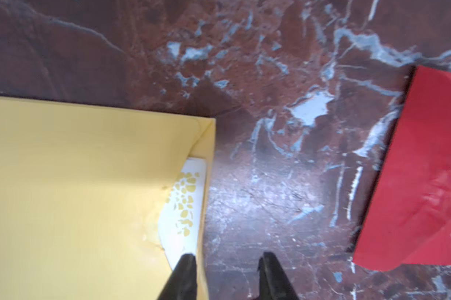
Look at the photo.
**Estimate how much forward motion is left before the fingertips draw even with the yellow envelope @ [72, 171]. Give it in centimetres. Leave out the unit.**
3.4

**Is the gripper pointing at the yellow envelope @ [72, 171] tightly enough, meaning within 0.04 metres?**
Nope

